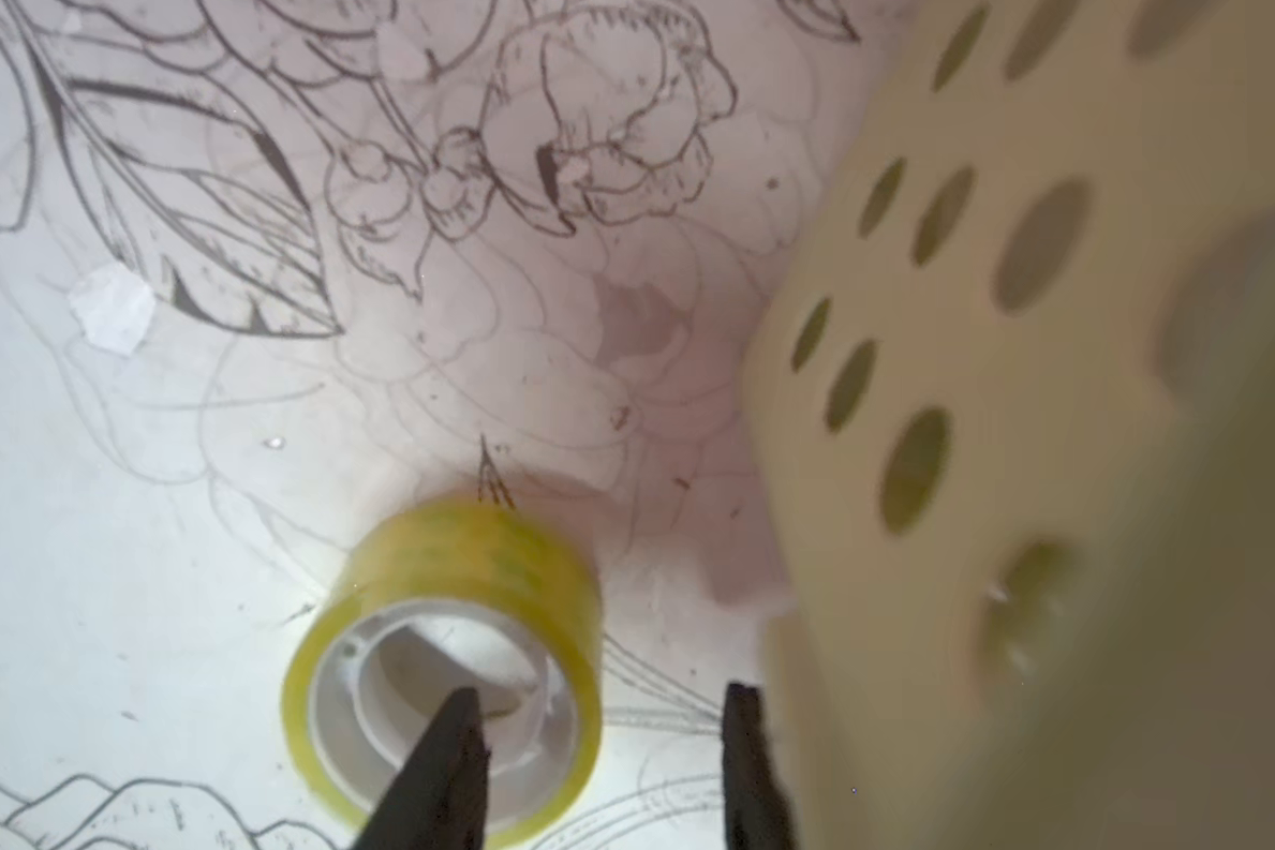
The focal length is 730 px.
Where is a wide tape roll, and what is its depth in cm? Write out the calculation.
Pixel: (466, 598)
Opposite edges: (303, 642), (599, 697)
Span in the image = sqrt((599 - 303)^2 + (697 - 642)^2) = 301 px
Actual span: about 4.1 cm
Distance = focal length * actual span / span in the image = 730 * 4.1 / 301 = 9.9 cm
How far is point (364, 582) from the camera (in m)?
0.099
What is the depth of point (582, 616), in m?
0.104
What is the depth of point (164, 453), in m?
0.106
